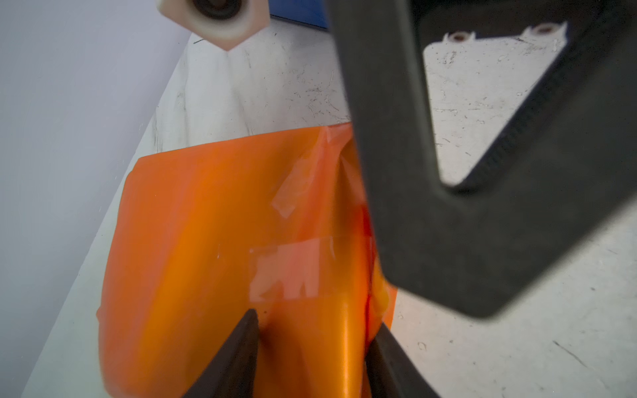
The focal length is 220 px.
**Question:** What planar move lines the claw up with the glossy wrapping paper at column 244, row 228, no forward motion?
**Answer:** 35 mm to the left and 23 mm up, then it's aligned.

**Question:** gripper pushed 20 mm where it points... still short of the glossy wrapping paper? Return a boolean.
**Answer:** True

